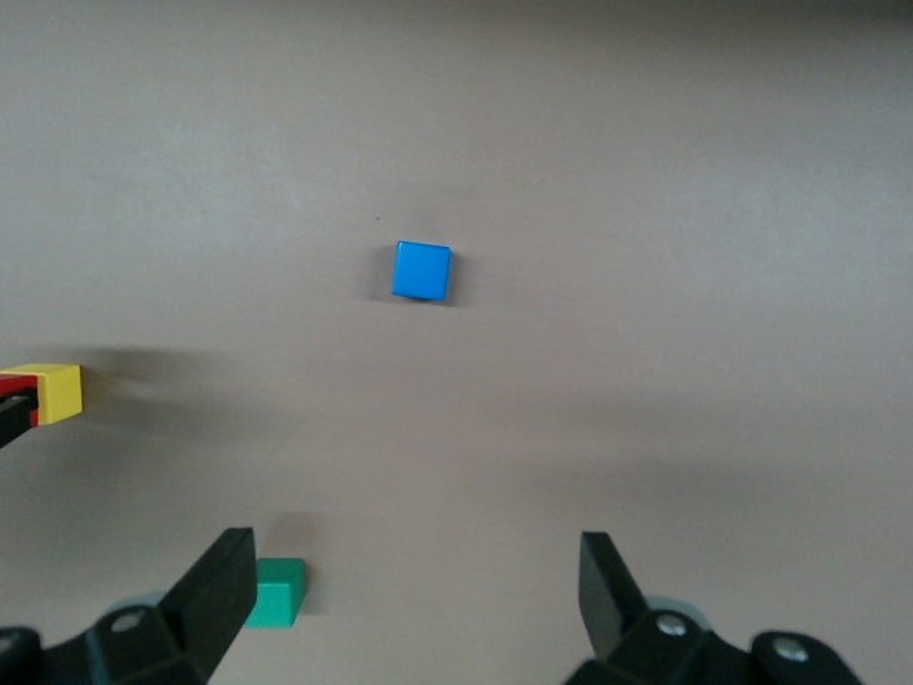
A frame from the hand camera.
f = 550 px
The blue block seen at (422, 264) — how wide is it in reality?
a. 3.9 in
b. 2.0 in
b.
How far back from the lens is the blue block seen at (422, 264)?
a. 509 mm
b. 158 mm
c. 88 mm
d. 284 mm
a.
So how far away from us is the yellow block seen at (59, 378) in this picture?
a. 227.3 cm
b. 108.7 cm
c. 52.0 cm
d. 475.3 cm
c.
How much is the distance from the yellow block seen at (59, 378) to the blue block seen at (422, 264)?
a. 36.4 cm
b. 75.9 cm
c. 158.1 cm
a.
